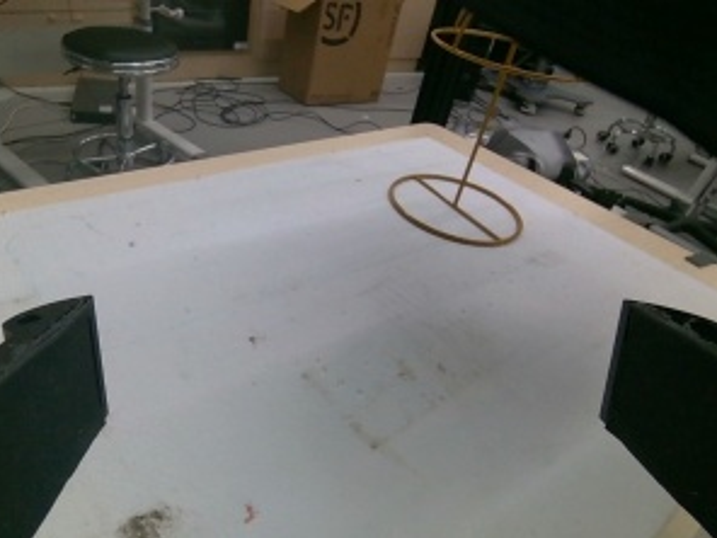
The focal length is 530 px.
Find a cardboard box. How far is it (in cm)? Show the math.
Position in the image: (337, 42)
Edge pixels: (284, 52), (388, 52)
Span in the image = 388 - 284 = 104 px
Physical span ~ 58.0 cm
Depth = focal length * physical span / span in the image = 530 * 58.0 / 104 = 295.6 cm
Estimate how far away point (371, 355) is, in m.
0.404
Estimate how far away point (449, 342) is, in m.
0.429
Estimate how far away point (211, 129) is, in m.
2.386
